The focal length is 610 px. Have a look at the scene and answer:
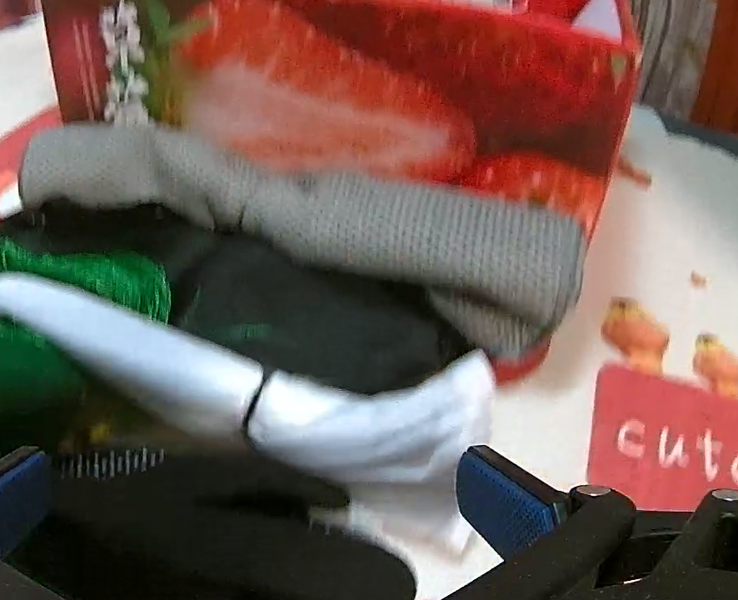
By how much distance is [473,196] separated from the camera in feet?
0.865

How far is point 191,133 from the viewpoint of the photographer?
31.2 cm

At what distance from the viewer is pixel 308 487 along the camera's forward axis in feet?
0.614

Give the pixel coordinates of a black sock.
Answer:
(218, 539)

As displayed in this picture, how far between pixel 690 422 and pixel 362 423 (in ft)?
0.531

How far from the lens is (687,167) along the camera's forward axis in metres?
0.439

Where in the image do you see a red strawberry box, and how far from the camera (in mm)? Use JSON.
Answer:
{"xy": [368, 72], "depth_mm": 260}

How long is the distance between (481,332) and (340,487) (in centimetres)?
9.6

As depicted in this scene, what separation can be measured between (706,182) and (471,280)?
29.7 cm

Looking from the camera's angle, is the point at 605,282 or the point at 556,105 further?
the point at 605,282

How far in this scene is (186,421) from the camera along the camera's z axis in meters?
0.191

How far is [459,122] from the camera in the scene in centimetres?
26.0

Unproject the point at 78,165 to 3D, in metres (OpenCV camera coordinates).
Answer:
(-0.150, -0.072, 0.296)

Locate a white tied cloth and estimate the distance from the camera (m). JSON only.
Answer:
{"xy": [201, 372], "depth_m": 0.189}

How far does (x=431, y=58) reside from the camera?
0.806 ft

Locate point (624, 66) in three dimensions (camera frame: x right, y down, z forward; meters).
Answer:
(0.103, -0.089, 0.218)

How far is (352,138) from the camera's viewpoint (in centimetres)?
28.3

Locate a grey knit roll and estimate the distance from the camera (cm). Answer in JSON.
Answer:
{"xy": [368, 222], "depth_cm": 26.1}

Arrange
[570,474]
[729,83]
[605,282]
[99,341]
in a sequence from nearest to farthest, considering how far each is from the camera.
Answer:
[99,341] → [570,474] → [605,282] → [729,83]

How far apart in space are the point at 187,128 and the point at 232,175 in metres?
0.049

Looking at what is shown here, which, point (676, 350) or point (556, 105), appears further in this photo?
point (676, 350)
